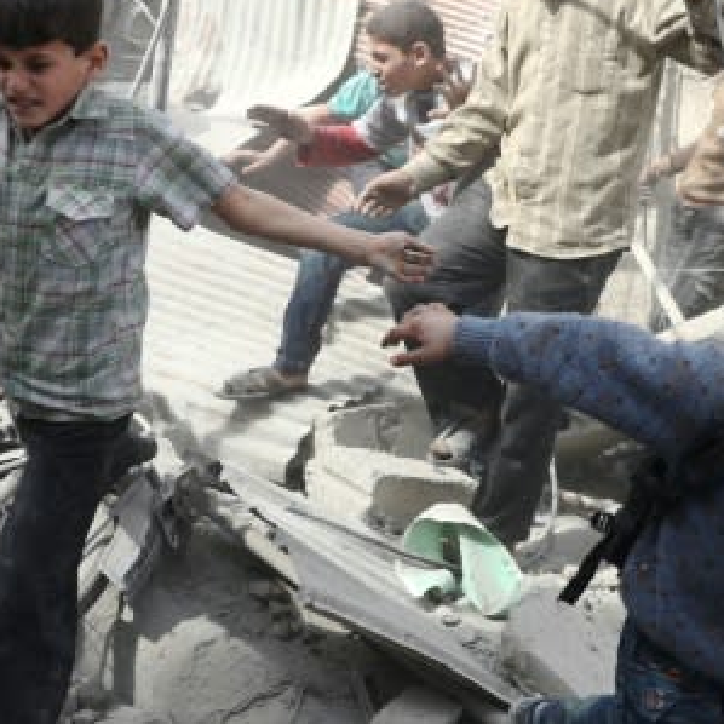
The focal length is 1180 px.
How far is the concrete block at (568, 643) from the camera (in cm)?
282.2
